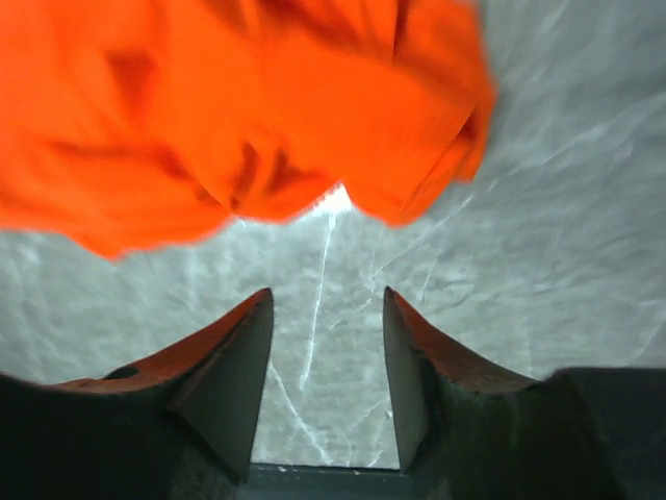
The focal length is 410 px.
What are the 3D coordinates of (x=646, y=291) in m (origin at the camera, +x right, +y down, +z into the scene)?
(0.198, 0.028, 0.263)

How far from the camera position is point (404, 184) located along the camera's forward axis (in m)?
0.21

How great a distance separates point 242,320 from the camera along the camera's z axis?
11.1 centimetres

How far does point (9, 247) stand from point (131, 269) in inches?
4.65

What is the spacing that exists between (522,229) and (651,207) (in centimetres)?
7.2

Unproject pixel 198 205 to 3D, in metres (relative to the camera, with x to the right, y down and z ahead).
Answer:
(-0.087, -0.026, 0.248)

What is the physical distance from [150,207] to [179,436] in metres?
0.21

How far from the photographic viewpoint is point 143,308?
0.36m

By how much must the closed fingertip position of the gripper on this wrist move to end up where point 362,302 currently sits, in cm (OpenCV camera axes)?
(2.1, 2.2, 16.0)

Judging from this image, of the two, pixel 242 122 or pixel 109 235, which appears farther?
pixel 109 235

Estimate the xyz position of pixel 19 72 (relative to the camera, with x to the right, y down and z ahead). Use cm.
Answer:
(-18.7, -10.2, 23.5)

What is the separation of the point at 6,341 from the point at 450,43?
1.614 feet

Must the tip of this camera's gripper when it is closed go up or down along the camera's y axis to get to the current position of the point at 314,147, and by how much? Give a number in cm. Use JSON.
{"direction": "up", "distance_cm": 6.9}

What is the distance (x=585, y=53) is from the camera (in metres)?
0.21

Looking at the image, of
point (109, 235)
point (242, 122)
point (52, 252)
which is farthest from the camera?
point (52, 252)

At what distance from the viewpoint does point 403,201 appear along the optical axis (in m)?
0.22

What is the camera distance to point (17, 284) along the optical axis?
37.4 centimetres

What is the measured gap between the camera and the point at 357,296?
307mm

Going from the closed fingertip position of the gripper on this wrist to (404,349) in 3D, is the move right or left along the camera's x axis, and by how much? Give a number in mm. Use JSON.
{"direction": "right", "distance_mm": 20}

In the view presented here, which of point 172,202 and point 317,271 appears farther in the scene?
point 317,271

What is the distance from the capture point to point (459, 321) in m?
0.30

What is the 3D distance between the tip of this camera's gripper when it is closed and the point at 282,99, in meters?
0.10

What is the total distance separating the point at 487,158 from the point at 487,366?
0.19m

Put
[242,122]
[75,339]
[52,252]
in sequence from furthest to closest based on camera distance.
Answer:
[75,339], [52,252], [242,122]

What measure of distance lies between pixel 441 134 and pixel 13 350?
1.563 ft

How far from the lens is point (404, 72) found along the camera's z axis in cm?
19.2

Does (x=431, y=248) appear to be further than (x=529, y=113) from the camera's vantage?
Yes
